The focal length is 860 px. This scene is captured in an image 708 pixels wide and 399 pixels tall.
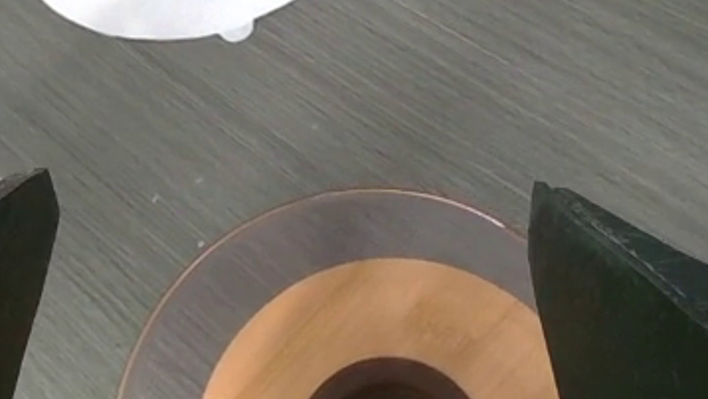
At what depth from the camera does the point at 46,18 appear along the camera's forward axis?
0.467 metres

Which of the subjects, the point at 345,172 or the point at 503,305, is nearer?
the point at 503,305

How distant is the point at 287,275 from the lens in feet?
0.907

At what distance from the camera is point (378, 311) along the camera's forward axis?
0.272 m

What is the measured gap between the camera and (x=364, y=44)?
16.94 inches

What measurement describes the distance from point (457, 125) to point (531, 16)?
2.72 inches

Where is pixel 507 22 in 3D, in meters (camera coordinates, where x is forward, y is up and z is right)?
(0.423, 0.089, 0.076)

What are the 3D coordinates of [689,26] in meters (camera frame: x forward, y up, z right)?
(0.408, 0.083, 0.159)

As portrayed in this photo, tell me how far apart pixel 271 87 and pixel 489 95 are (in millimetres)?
108

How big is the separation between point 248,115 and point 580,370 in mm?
318

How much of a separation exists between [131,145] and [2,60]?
101 millimetres

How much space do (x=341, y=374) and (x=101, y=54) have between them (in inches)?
10.37

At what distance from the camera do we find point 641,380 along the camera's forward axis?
0.347 feet

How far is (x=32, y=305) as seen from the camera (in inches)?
5.53

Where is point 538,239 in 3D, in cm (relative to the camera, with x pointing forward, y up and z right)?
(14.6, -0.6, 3.1)

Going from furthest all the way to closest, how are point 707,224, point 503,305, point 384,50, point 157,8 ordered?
point 157,8 > point 384,50 > point 707,224 > point 503,305

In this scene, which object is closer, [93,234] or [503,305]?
[503,305]

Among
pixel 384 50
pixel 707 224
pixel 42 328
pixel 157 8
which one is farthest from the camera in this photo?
pixel 157 8

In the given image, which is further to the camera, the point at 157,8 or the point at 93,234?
the point at 157,8

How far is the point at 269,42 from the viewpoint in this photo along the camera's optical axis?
1.442ft

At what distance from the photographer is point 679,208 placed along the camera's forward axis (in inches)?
14.91

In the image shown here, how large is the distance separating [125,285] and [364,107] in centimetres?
14.2

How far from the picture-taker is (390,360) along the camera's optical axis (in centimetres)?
26.7
